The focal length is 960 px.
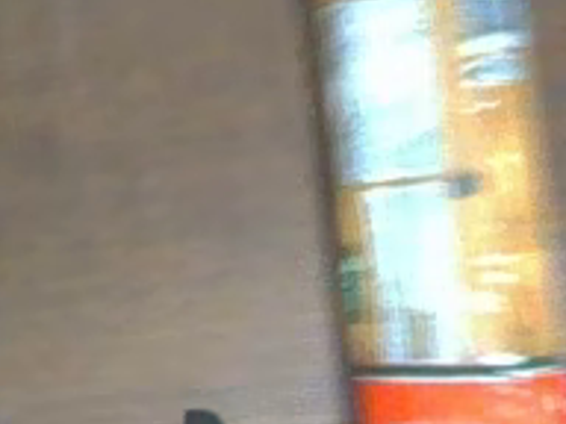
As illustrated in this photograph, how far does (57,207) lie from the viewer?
1.423 ft

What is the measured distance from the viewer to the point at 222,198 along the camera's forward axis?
444mm

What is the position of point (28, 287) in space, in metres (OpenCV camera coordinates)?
(-0.117, 0.035, 0.431)

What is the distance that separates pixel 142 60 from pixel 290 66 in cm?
6.9

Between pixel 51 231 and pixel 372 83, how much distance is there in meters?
0.158

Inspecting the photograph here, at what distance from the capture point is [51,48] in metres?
0.435

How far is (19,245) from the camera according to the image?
431 mm

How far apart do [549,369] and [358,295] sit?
82 mm

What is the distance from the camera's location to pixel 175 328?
439mm

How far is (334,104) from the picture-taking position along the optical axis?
1.421 feet

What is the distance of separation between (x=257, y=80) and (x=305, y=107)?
25 mm

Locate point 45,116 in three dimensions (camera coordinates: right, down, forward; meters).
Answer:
(-0.110, -0.044, 0.434)

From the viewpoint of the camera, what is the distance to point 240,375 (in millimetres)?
443

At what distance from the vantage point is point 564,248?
18.24 inches

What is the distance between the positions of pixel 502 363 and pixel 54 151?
0.212 metres

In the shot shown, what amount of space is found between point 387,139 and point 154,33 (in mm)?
117

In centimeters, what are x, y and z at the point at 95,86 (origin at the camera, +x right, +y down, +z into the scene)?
(-8.7, -5.8, 43.7)

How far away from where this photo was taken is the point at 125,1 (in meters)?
0.440
